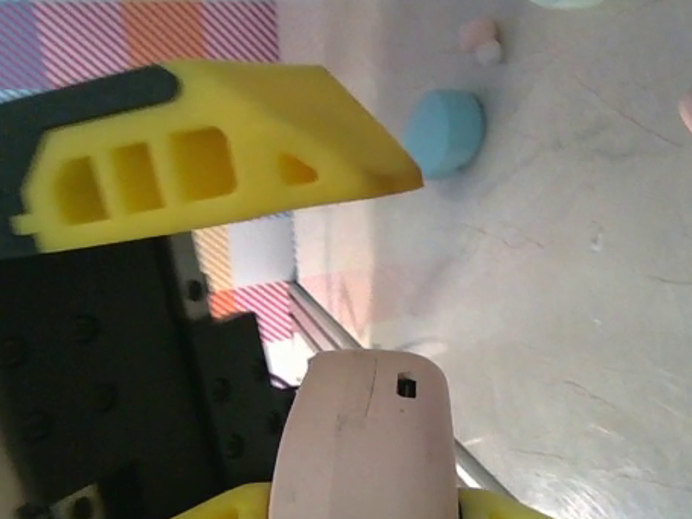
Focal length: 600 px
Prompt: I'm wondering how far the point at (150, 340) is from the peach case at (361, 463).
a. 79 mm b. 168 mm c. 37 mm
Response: a.

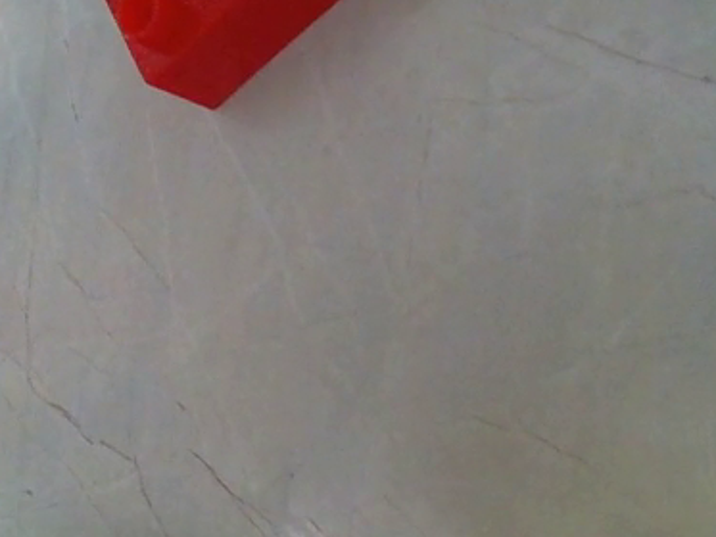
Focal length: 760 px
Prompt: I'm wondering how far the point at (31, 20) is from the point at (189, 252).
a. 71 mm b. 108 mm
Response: a.

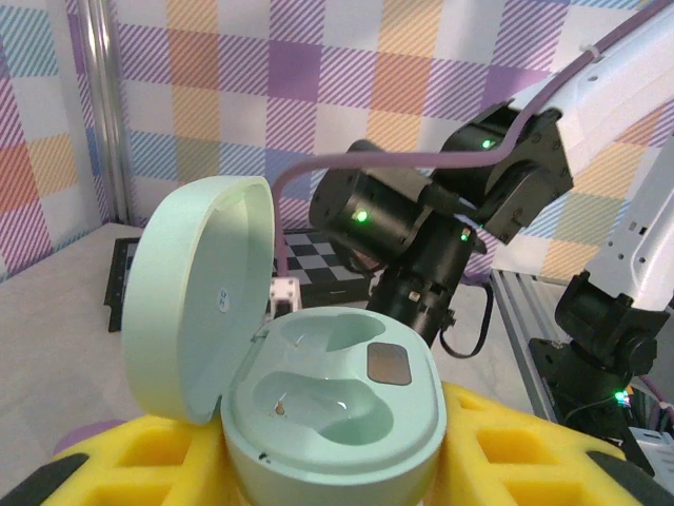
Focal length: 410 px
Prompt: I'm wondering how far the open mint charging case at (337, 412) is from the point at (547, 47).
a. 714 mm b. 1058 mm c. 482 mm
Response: a.

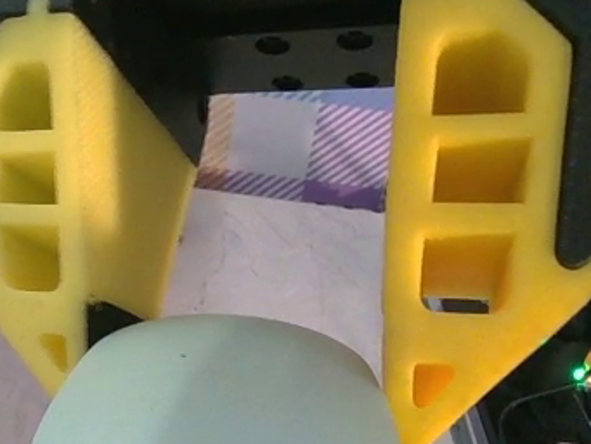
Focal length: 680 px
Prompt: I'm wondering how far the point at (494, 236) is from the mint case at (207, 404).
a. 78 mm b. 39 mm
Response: b.

